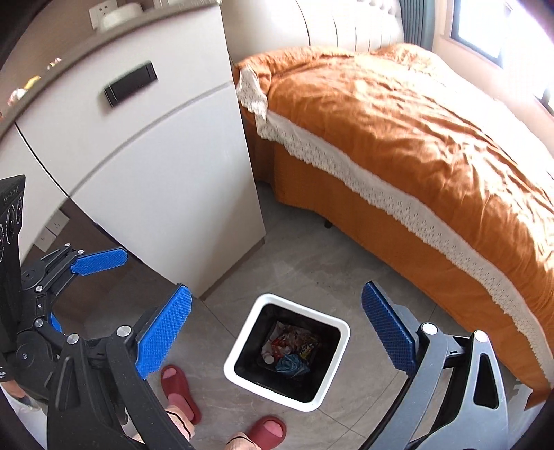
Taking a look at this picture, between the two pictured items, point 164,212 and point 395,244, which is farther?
point 395,244

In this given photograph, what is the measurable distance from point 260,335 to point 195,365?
1.045 feet

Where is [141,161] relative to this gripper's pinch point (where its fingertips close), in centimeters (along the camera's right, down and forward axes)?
(-20.9, -13.8, 14.0)

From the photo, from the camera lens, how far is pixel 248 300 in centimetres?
71.0

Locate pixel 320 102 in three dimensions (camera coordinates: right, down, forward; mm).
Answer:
(103, -297, 435)

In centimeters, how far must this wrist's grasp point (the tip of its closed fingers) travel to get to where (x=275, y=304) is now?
32.1

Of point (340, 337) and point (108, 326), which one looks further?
point (108, 326)

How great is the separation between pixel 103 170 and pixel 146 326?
27.7 centimetres

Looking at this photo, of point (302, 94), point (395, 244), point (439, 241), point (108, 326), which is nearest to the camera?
point (439, 241)

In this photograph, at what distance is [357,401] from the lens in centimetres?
48.5

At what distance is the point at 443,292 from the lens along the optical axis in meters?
0.457

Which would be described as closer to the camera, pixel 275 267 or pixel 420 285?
pixel 420 285

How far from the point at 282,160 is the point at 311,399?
0.616m

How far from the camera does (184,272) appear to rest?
51.2cm

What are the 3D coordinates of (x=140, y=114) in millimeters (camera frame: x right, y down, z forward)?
(-191, -158, 222)

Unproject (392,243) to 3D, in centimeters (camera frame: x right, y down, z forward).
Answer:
(32.2, 4.6, 53.0)

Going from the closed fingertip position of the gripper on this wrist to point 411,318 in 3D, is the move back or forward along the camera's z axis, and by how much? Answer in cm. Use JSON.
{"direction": "back", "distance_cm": 5.8}

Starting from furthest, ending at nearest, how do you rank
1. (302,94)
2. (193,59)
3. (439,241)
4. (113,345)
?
(302,94), (439,241), (193,59), (113,345)

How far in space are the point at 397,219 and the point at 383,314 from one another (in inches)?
17.07

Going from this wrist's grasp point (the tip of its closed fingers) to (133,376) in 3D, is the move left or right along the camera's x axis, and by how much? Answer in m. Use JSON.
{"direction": "left", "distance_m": 0.045}

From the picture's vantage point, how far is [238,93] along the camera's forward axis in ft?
1.511

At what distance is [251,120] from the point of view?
533 millimetres

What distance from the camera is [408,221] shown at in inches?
16.52

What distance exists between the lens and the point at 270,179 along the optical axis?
2.485 ft

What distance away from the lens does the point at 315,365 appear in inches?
20.21

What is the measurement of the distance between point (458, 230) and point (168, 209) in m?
0.582

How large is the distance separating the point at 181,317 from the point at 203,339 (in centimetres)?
67.8
